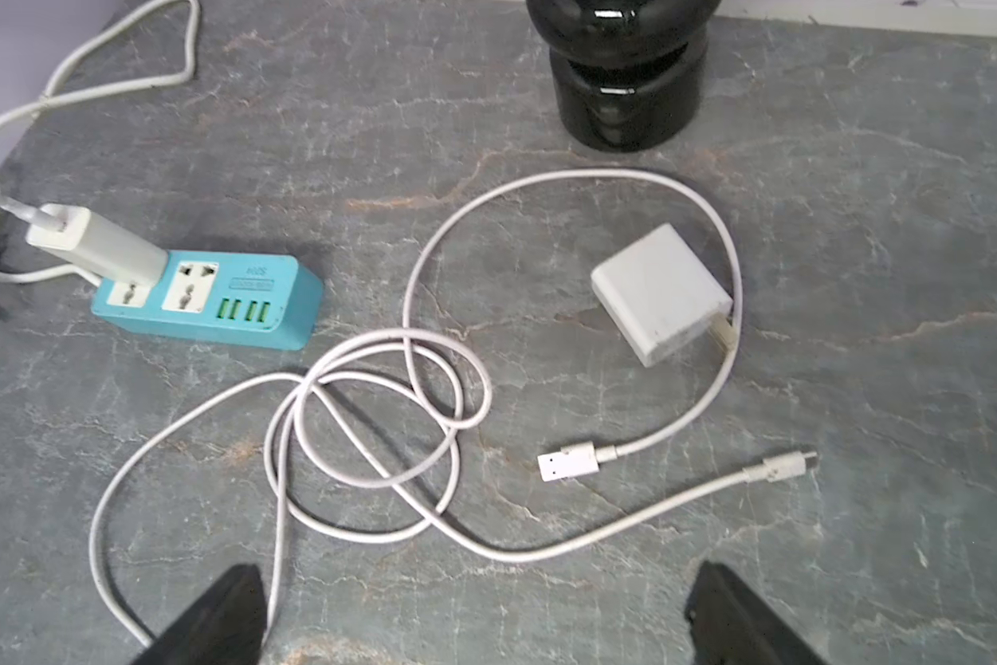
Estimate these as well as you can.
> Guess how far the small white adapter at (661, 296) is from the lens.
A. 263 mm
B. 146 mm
A.
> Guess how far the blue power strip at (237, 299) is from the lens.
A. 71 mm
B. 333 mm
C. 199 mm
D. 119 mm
B.
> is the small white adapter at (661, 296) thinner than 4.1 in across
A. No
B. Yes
B.
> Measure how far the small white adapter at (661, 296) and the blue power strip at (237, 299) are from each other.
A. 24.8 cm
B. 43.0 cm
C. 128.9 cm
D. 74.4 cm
A.
